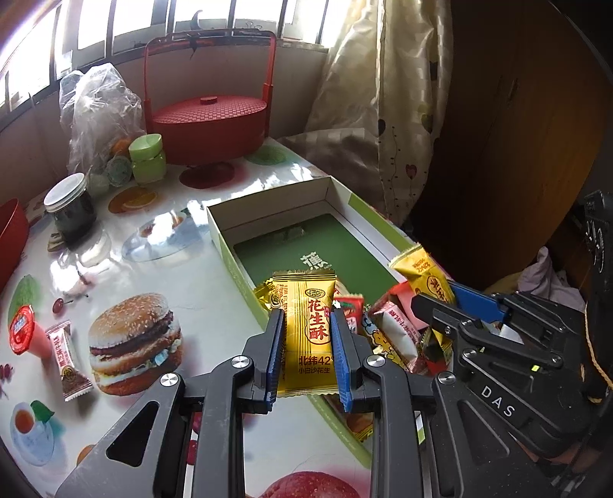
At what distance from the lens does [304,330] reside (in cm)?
11.1

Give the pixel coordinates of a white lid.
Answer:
[65, 190]

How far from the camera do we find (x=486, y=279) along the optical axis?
734 mm

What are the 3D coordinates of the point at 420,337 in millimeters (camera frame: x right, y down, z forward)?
(89, 62, 160)

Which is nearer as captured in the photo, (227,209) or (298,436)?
(298,436)

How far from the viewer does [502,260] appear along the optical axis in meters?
0.654

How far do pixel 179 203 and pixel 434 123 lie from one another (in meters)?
0.607

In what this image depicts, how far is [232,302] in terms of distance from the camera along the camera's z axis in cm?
18.3

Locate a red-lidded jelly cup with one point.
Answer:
[24, 331]

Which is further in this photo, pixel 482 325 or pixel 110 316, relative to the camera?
pixel 110 316

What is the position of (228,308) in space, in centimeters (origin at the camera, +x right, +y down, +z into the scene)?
(-6.1, 4.1, 17.9)

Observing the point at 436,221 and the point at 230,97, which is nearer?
the point at 230,97

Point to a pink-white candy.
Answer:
[68,362]

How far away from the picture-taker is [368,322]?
160 millimetres

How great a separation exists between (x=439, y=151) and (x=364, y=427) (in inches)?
29.97

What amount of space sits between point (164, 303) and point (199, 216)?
0.369 ft

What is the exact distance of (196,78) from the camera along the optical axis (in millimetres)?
363

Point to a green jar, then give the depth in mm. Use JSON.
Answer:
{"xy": [148, 157], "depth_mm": 246}

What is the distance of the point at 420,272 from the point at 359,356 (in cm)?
9.7

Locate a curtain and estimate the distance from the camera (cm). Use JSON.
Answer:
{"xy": [379, 126], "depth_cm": 49.5}

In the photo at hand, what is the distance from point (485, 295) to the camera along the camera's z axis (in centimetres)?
12.9

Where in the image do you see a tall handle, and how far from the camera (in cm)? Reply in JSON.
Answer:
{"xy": [269, 71], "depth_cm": 33.1}

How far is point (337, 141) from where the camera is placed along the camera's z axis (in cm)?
53.7
